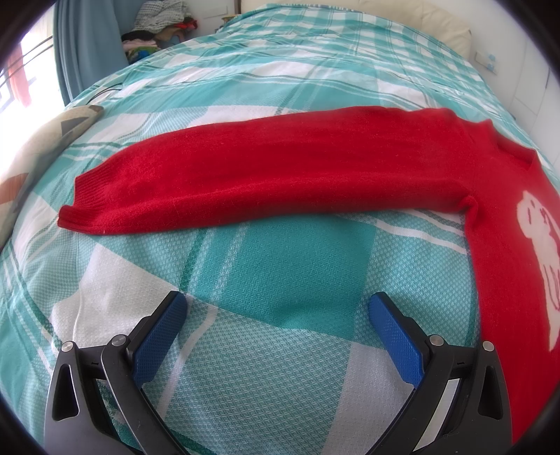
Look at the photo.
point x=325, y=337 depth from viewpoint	0.084 metres
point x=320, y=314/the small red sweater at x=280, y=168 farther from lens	the small red sweater at x=280, y=168
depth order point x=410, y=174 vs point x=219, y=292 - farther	point x=410, y=174
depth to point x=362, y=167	0.132 metres
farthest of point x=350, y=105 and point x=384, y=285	point x=350, y=105
